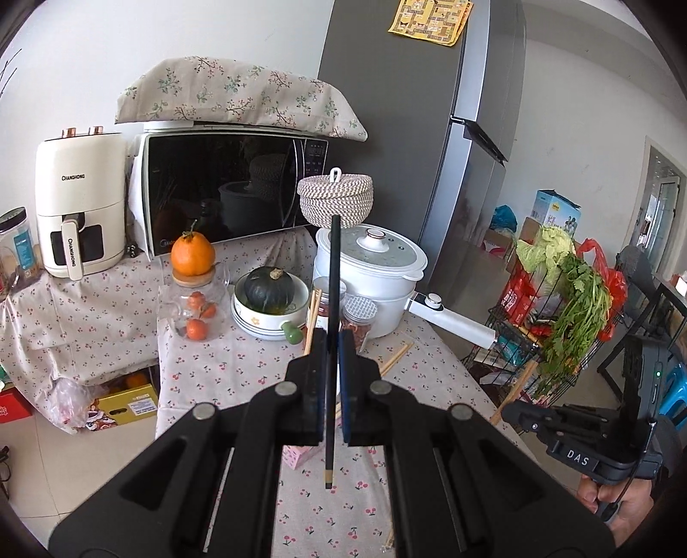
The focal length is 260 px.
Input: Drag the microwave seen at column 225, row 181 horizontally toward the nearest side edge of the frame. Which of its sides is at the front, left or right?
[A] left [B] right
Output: [A] left
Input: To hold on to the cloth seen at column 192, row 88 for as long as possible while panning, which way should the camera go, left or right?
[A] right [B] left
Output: [B] left
